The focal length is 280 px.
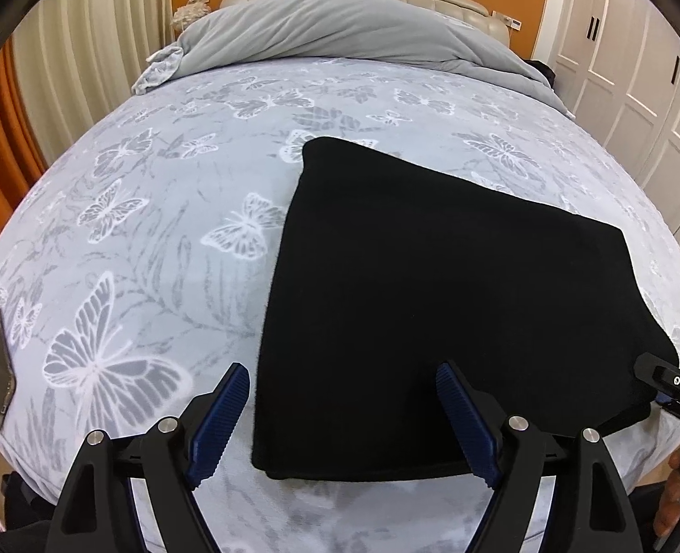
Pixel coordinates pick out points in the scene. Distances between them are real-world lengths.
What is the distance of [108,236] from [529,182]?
1.658 feet

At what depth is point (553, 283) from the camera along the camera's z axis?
149 millimetres

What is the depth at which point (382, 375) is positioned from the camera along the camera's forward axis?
11.6cm

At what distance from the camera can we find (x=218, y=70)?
2.117 feet

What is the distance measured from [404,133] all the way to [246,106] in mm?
268

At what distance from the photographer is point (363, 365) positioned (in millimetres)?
118

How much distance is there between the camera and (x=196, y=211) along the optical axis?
0.768ft

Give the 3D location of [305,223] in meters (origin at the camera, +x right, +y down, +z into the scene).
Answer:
(-0.021, -0.032, 0.170)

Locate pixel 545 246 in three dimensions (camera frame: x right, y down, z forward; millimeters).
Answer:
(150, -24, 168)

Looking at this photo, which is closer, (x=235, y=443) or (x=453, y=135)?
(x=235, y=443)

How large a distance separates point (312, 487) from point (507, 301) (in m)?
0.146

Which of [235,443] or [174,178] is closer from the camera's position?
[235,443]

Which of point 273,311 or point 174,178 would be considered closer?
point 273,311

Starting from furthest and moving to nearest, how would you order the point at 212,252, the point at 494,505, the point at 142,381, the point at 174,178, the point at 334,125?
1. the point at 334,125
2. the point at 174,178
3. the point at 212,252
4. the point at 142,381
5. the point at 494,505

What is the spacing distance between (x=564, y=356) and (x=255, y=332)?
18.8 cm

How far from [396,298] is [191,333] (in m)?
0.130

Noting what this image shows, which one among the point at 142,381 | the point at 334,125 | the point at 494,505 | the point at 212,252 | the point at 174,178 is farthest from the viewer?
the point at 334,125

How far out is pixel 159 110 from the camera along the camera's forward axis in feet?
1.427

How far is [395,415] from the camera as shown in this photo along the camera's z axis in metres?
0.106

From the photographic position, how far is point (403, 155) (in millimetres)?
305

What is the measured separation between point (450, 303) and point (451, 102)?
21.46 inches

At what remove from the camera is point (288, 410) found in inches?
4.17

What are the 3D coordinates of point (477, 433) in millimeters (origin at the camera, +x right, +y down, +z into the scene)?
(39, 44, 64)
